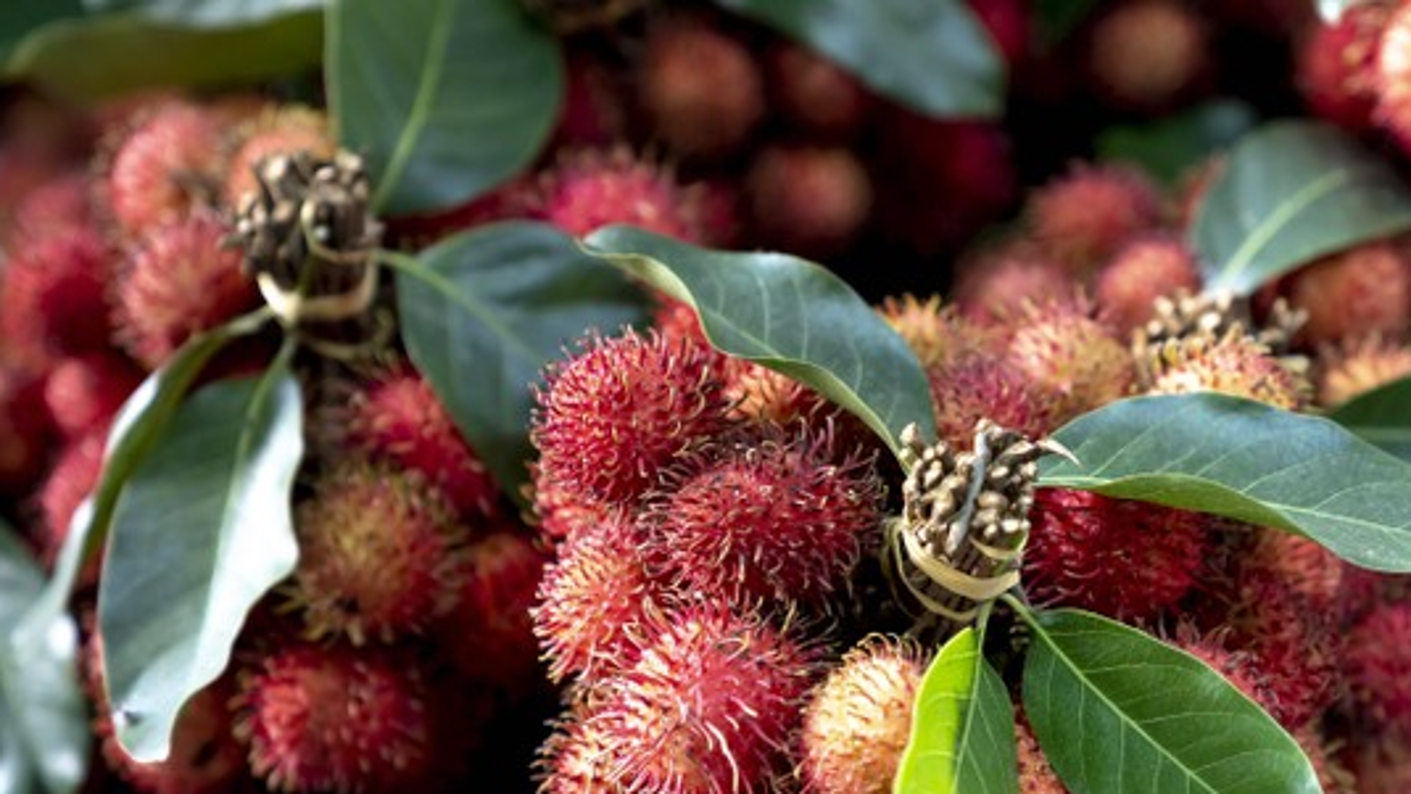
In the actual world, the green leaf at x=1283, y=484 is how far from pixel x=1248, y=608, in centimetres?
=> 4.9 cm
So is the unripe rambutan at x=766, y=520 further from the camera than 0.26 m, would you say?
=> Yes
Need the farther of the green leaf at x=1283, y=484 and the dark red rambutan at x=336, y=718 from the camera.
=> The dark red rambutan
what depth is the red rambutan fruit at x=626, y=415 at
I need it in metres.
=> 0.537 m
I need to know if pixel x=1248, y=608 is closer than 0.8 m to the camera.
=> Yes
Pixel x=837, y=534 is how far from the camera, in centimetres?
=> 53.1 cm
